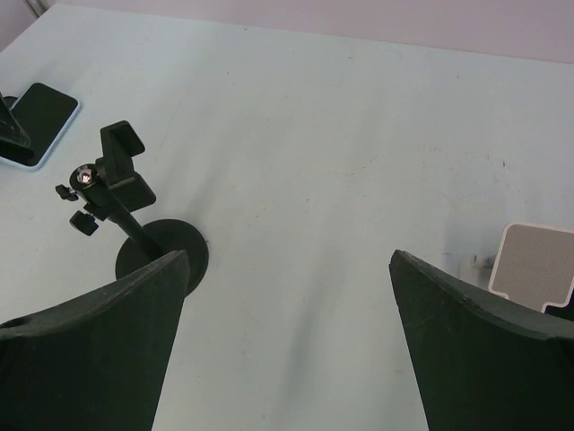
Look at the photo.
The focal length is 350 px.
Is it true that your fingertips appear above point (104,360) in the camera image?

Yes

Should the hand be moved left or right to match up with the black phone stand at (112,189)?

Left

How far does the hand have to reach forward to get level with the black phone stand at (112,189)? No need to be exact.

10 centimetres

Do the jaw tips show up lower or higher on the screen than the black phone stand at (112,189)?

Lower

